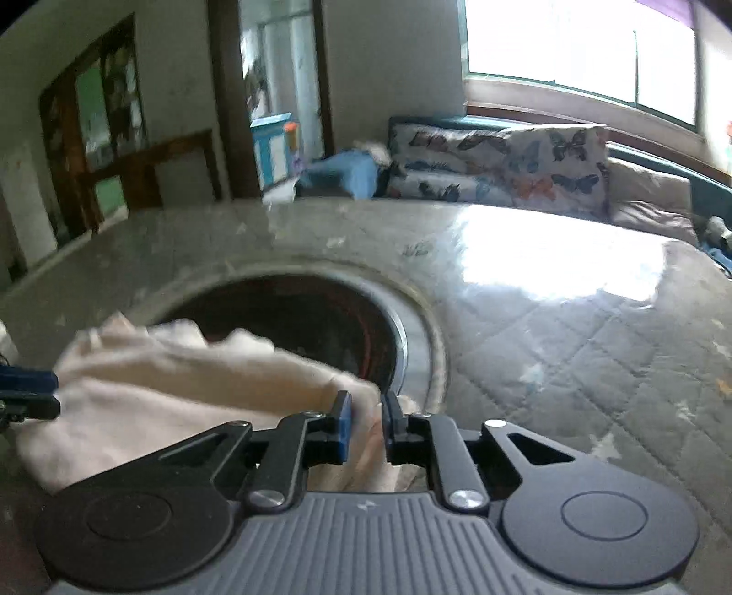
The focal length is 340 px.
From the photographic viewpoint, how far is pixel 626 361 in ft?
0.656

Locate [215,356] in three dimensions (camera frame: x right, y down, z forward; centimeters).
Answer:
(-9.3, 2.3, 19.7)

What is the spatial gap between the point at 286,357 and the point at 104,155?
5149 mm

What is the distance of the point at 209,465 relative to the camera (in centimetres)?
6.4

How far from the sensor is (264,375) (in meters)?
0.180

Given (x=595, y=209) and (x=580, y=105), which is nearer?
(x=595, y=209)

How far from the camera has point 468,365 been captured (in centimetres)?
21.8

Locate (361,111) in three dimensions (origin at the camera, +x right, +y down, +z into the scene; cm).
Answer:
(-1.9, -119.0, 170.4)

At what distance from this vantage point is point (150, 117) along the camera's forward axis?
1997 millimetres

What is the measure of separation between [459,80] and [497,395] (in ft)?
6.188

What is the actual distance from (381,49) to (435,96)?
0.418 m

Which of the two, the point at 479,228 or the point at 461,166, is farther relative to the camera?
the point at 461,166

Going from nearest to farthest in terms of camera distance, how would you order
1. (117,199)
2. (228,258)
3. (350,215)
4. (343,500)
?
(343,500), (228,258), (350,215), (117,199)

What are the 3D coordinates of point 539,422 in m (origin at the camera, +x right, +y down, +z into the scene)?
(0.102, 0.061, 0.174)

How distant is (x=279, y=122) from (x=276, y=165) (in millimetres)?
457

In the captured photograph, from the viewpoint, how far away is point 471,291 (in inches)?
11.28

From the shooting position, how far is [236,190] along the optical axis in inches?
88.69

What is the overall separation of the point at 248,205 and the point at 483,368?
1.582 ft

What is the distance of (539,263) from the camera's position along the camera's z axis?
32.0 cm

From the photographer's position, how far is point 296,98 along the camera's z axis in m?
3.496

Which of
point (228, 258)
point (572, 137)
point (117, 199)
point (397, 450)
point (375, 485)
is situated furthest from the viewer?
point (117, 199)

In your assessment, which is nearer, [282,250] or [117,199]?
[282,250]

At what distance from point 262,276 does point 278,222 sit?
14.8 cm
